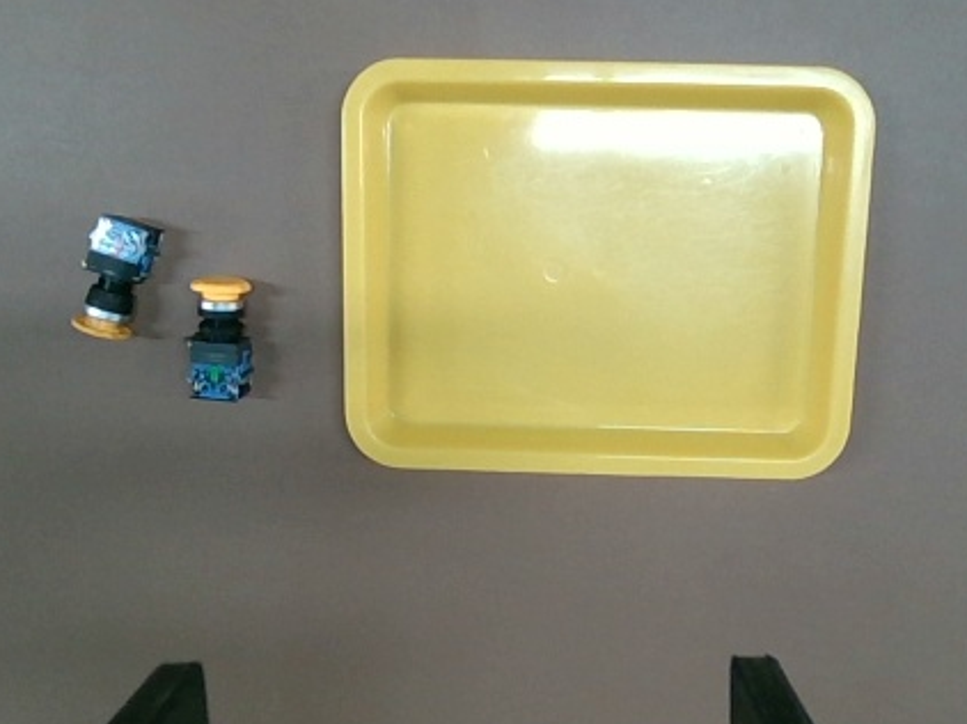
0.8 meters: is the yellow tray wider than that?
No
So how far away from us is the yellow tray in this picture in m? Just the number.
0.594
